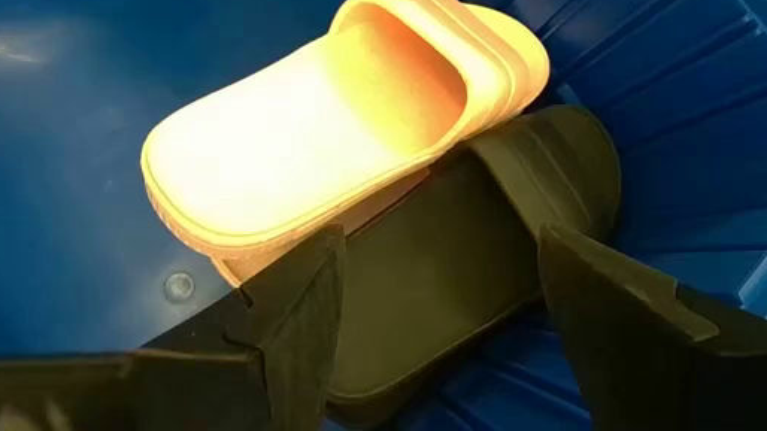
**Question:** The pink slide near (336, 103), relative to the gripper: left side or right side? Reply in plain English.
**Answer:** Confirmed: left.

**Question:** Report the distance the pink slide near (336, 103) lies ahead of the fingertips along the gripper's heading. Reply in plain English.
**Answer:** The pink slide near (336, 103): 15.0cm.

